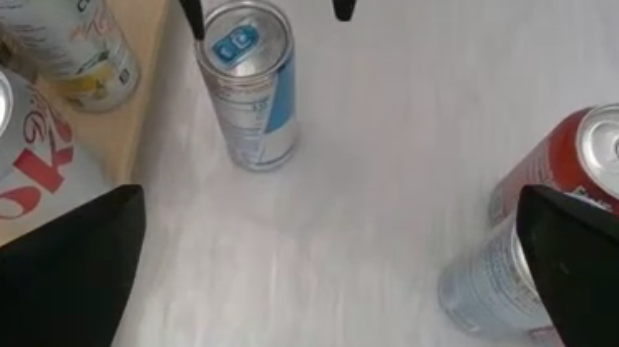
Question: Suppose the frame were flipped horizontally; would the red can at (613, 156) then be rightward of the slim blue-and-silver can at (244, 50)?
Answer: no

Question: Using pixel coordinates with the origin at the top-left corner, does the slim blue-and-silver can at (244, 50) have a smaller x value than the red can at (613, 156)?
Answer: yes

